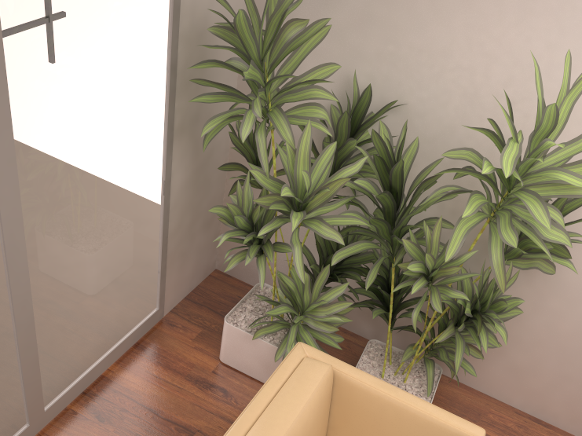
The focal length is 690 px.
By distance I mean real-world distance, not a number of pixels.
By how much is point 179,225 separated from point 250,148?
754 mm

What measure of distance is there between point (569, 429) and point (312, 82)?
8.09 ft

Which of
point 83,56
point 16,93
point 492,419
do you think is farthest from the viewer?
point 492,419

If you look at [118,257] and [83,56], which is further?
[118,257]

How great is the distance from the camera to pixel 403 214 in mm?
3132

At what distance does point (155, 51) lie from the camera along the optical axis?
9.91 ft

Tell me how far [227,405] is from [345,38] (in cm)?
193

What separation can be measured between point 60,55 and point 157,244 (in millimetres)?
1342

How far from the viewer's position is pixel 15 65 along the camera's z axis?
2331mm

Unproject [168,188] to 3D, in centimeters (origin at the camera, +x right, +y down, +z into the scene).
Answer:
(-61, -14, 352)

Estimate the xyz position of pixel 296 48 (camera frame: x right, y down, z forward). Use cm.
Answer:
(2, -66, 283)

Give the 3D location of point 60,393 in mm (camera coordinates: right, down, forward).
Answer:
(-1123, 850, 3296)

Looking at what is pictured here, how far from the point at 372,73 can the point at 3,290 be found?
1.94m

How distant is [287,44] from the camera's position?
2.86 metres

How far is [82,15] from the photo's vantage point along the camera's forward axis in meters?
2.54

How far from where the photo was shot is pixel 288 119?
2.99m

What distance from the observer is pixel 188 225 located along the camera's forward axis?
392 centimetres

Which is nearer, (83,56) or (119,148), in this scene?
(83,56)

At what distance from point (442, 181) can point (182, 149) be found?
1307mm

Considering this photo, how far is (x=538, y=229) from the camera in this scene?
2.53 metres

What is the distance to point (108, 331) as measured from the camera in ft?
11.5

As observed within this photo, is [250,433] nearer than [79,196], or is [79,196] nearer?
[250,433]

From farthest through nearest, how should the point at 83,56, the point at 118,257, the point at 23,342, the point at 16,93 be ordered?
1. the point at 118,257
2. the point at 23,342
3. the point at 83,56
4. the point at 16,93
